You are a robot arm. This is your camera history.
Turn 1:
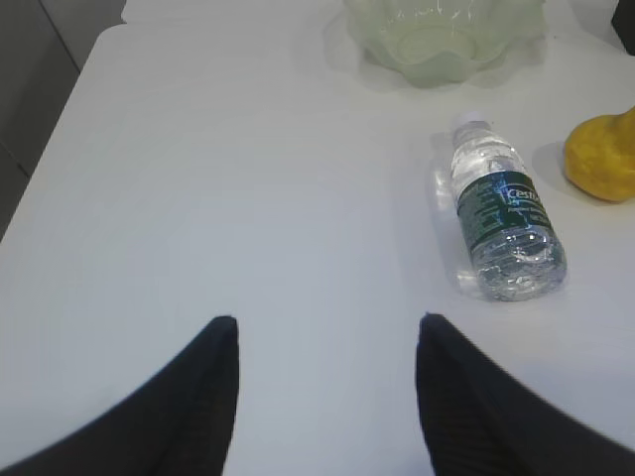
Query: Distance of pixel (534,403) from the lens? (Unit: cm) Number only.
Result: 8.0
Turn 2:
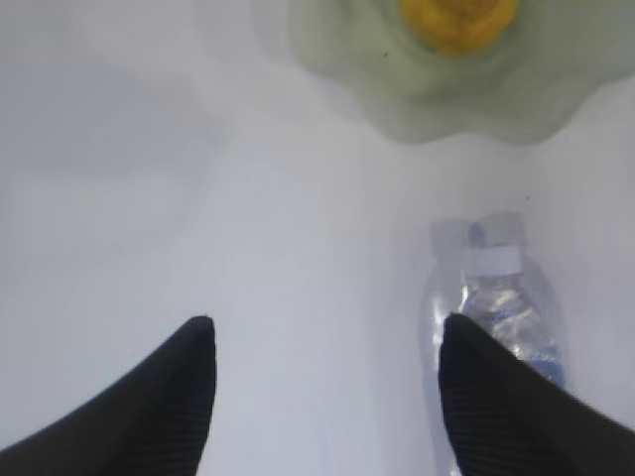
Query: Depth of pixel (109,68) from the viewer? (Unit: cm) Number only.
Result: 33.8
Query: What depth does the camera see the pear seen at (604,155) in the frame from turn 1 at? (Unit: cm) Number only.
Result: 39.4
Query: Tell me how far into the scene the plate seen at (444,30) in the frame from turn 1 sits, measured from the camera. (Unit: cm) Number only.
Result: 60.1
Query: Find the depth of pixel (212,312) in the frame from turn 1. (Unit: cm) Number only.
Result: 38.7
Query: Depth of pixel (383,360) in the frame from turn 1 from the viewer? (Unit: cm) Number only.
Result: 35.3
